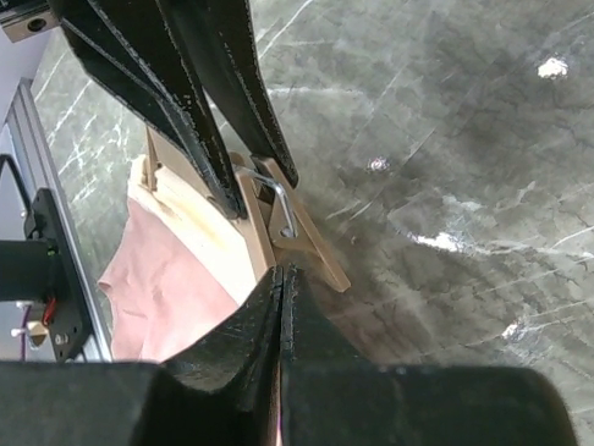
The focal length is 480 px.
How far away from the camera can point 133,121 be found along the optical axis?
432 millimetres

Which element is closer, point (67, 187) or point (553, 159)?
point (553, 159)

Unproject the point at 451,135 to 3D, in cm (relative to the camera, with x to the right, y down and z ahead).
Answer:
(7.2, -4.1, 22.3)

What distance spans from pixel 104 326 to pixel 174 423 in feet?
1.455

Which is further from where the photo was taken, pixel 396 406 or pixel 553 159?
pixel 553 159

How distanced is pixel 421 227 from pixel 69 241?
40.8 centimetres

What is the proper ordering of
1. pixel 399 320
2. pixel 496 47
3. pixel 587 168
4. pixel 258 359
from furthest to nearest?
pixel 399 320
pixel 496 47
pixel 587 168
pixel 258 359

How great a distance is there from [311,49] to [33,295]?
0.378 meters

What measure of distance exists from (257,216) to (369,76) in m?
0.139

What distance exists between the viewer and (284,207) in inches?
5.98

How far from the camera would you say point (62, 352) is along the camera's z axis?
475 millimetres

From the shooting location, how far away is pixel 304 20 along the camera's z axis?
29.4cm

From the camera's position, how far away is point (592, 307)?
179mm

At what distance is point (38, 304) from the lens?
54.5 centimetres

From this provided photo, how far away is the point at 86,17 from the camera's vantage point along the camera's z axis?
0.138m

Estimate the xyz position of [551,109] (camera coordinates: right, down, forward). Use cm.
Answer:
(10.4, -4.6, 19.3)

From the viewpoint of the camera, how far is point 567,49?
191 millimetres

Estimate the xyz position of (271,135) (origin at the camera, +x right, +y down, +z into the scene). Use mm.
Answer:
(-8, -27, 149)

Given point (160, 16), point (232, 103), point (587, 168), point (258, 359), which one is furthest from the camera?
point (587, 168)

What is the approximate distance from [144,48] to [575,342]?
0.181 meters

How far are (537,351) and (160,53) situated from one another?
0.176 metres

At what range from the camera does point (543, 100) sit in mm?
196

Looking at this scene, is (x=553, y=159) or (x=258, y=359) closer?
(x=258, y=359)
